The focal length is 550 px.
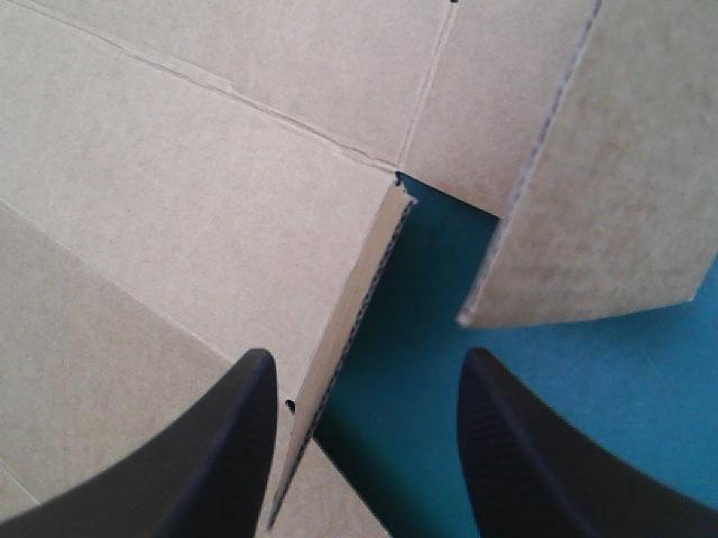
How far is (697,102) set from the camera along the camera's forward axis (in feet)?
0.319

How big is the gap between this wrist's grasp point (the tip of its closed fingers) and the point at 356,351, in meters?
0.102

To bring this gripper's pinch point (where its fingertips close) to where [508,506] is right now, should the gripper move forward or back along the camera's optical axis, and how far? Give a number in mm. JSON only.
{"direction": "back", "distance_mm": 35}

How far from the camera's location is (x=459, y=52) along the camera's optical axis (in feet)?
0.629

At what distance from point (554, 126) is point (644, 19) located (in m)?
0.020

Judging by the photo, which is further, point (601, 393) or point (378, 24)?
point (378, 24)

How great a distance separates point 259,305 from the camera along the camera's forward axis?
0.759 feet

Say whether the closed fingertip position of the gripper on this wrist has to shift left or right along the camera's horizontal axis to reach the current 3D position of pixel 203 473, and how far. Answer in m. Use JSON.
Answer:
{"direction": "left", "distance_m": 0.022}

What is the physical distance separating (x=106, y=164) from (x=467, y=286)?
0.187 metres

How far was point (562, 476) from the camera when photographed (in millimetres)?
73

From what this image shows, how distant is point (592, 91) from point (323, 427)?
19.3cm

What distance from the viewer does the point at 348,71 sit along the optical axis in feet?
0.699

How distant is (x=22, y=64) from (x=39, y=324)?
142 millimetres

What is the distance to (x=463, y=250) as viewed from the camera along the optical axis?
198 mm

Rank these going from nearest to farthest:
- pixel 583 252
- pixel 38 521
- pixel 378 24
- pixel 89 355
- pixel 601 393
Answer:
1. pixel 38 521
2. pixel 583 252
3. pixel 601 393
4. pixel 378 24
5. pixel 89 355

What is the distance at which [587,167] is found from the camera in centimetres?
8.5

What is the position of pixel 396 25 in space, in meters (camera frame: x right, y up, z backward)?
(0.014, 0.079, -0.202)

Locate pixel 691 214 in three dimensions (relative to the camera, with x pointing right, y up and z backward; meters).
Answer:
(0.070, 0.006, -0.118)

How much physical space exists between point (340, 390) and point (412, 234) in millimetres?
73

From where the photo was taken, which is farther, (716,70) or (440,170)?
(440,170)

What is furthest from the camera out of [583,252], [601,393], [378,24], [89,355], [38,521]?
[89,355]

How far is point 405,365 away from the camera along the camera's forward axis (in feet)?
0.698

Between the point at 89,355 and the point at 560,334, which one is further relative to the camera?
the point at 89,355

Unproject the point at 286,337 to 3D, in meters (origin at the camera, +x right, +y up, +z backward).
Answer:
(-0.029, -0.039, -0.225)

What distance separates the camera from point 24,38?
30.1 cm

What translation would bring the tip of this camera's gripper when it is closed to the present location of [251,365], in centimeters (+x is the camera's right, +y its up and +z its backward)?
(-2.2, 0.8, 1.5)

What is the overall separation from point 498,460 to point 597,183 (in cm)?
4.8
